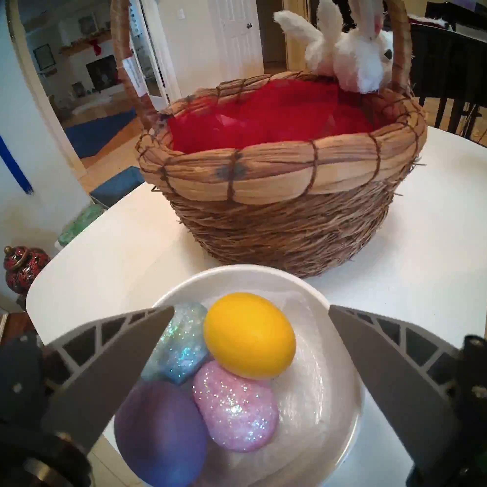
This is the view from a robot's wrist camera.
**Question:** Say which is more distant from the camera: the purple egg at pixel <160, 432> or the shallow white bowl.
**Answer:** shallow white bowl

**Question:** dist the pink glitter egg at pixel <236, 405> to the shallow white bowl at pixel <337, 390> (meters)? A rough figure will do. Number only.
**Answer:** 0.06

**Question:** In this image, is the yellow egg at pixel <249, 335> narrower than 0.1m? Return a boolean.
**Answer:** true

